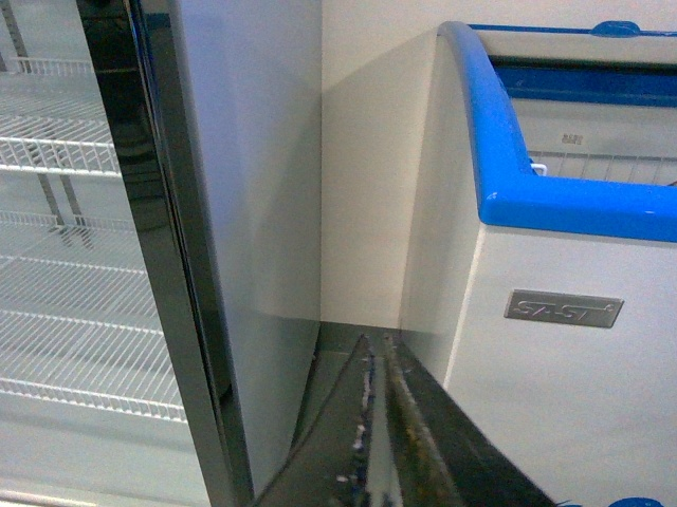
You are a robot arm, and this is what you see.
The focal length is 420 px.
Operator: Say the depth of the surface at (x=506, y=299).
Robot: 27.1 centimeters
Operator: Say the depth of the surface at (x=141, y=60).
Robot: 23.9 centimeters
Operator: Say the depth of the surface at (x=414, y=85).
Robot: 71.7 centimeters
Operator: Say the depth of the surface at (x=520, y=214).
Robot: 23.9 centimeters
